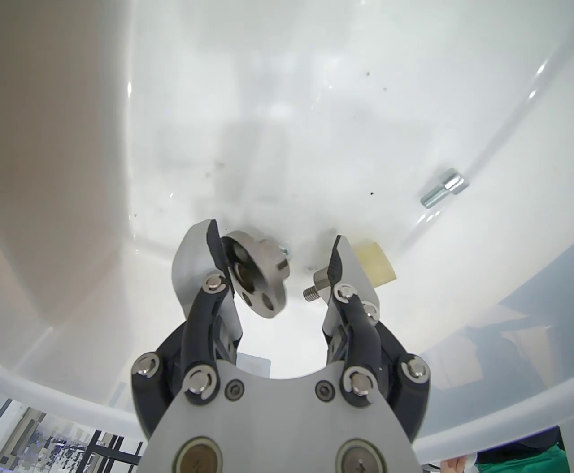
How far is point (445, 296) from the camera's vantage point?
159 mm

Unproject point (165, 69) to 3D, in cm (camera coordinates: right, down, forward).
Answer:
(-5.1, -7.8, 9.2)

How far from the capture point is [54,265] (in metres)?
0.095

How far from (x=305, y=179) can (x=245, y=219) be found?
4.4cm

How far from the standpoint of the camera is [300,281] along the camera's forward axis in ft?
0.534

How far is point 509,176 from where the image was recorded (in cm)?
10.5

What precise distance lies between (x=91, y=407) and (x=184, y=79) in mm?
157

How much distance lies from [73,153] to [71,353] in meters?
0.096

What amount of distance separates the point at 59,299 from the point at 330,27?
17.5cm

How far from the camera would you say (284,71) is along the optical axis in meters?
0.090

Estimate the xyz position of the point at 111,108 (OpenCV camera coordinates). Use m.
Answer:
(-0.079, -0.063, 0.096)

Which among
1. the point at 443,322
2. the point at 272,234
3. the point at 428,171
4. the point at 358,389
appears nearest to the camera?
the point at 358,389

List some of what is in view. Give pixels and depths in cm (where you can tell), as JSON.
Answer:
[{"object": "cream cylinder", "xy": [378, 263], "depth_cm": 12.9}, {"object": "white tray", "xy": [314, 88], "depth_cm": 9.3}, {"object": "round metal flange", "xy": [254, 277], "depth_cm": 11.6}, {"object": "short threaded stud", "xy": [316, 287]}, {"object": "small bolt", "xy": [444, 187], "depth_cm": 11.2}]

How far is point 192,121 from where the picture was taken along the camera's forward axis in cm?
10.4

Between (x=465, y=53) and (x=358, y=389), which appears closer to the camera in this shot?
(x=358, y=389)

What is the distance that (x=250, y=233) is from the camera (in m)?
0.141

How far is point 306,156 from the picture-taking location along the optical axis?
4.32 inches

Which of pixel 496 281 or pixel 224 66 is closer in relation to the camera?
pixel 224 66
